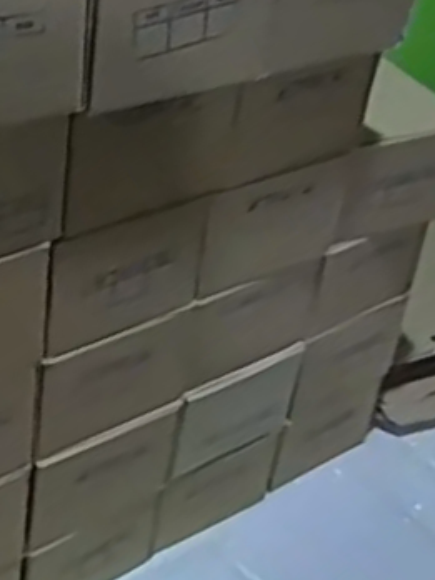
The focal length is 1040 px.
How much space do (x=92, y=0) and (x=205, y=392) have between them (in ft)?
1.363

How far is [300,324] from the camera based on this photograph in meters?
0.935

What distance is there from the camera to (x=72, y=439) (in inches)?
30.69

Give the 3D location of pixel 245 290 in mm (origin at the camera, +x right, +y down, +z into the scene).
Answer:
(23, 0, 852)

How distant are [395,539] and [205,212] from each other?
1.494 ft

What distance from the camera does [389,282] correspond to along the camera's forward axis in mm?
995

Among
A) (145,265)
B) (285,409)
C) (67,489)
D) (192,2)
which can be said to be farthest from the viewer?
(285,409)

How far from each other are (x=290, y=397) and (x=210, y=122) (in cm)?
36.9

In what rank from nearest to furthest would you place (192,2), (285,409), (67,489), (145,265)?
(192,2) < (145,265) < (67,489) < (285,409)

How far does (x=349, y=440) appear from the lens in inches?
44.03

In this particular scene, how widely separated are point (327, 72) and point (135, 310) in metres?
0.229

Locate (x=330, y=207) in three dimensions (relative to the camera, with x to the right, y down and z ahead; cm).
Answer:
(9.3, -6.8, 86.1)

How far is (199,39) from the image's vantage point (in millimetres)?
634

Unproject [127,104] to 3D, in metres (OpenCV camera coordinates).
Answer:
(-0.055, -0.114, 0.629)

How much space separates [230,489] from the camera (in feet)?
3.341

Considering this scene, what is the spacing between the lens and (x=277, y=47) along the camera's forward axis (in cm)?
70.9

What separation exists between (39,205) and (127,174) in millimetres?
70

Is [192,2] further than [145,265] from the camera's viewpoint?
No

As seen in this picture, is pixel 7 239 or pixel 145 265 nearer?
pixel 7 239

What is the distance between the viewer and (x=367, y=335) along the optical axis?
3.319ft

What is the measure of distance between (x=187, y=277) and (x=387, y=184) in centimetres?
22.3

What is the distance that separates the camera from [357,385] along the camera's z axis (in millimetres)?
1048

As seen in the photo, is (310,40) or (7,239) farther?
(310,40)
